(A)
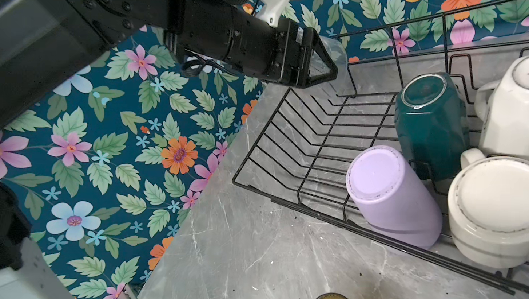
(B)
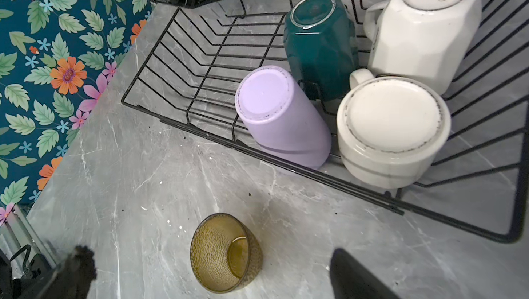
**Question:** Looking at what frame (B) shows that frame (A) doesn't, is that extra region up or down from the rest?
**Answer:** Down

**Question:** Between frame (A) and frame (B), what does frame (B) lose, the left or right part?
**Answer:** Left

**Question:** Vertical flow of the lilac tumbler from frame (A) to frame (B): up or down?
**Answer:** Up

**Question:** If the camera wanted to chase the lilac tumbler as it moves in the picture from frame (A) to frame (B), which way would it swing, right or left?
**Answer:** Left

